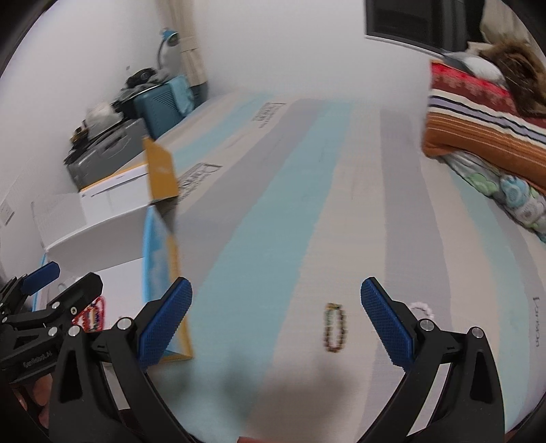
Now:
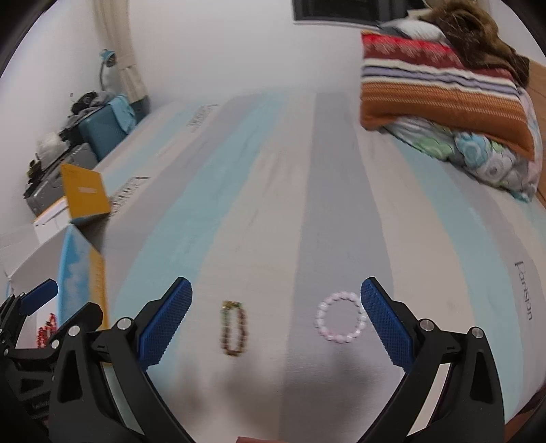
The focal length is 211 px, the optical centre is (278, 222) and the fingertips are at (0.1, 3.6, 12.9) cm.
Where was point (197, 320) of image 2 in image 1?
[299, 318]
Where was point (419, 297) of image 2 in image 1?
[467, 313]
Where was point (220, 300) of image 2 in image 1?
[323, 302]
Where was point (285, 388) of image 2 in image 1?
[371, 385]
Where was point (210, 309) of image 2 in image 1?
[312, 309]
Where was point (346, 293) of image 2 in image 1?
[421, 304]
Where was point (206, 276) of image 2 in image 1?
[306, 277]
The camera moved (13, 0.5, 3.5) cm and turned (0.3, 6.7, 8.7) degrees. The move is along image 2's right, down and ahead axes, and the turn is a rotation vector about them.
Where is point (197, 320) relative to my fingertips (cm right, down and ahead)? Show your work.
In image 1: (299, 318)
Lens distortion: too large to triangulate
Depth ≈ 25.3 cm
Right of the camera ≈ -11.2 cm
Down from the camera ≈ 13.5 cm
Offset = (right, down, depth) - fingertips = (-11.2, 13.5, 25.3) - (0.1, 3.6, 12.9) = (-11.3, 9.9, 12.4) cm
Between the fingers? no
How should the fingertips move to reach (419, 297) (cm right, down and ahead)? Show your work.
In image 1: (467, 313)
Lens distortion: too large to triangulate
Depth ≈ 24.5 cm
Right of the camera ≈ 20.9 cm
Down from the camera ≈ 11.1 cm
Offset = (right, down, depth) - fingertips = (20.9, 11.1, 24.5) - (0.1, 3.6, 12.9) = (20.8, 7.5, 11.6) cm
Between the fingers? no
